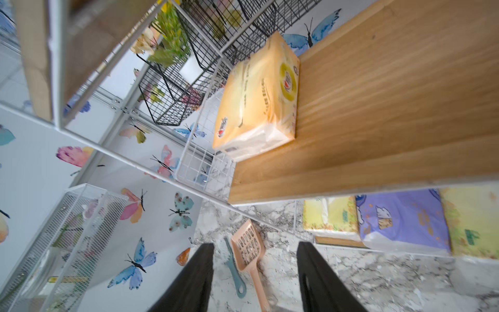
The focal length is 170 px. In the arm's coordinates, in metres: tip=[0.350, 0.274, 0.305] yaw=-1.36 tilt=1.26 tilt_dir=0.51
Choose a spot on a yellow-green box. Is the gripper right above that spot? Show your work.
Yellow-green box: pixel (328, 217)
Going straight down, the gripper lands at: (382, 289)
Offset right in the picture: about -0.032 m
Offset up in the picture: about 0.094 m
Picture right, in the arm's axes = (cos(yaw), sin(yaw)) = (cos(-1.36), sin(-1.36)) = (0.209, -0.978)
Picture up, in the arm's axes = (-sin(yaw), cos(yaw)) = (0.978, 0.209)
Move = offset right * picture right + offset up * picture up = -0.032 * (0.209, -0.978) + 0.094 * (0.978, 0.209) = (0.085, 0.051) m
Goal = tip + move = (0.350, 0.274) + (0.085, 0.051) = (0.435, 0.325) m
Distance to move = sqrt(0.085^2 + 0.051^2) = 0.099 m
Lined up (within 0.02 m)? 0.099 >= 0.02, so no
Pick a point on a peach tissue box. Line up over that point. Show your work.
Peach tissue box: pixel (258, 91)
Going straight down, the gripper lands at: (382, 289)
Offset right in the picture: about 0.007 m, after correcting for the viewing angle (in raw pixels, the point is left of the landing spot)
Offset up in the picture: about 0.142 m
Picture right, in the arm's axes = (cos(yaw), sin(yaw)) = (cos(-1.36), sin(-1.36)) = (0.209, -0.978)
Picture up, in the arm's axes = (-sin(yaw), cos(yaw)) = (0.978, 0.209)
Move = offset right * picture right + offset up * picture up = 0.007 * (0.209, -0.978) + 0.142 * (0.978, 0.209) = (0.140, 0.023) m
Goal = tip + move = (0.350, 0.274) + (0.140, 0.023) = (0.490, 0.297) m
Distance to move = sqrt(0.140^2 + 0.023^2) = 0.142 m
Already lined up (within 0.02 m)? 0.142 >= 0.02, so no
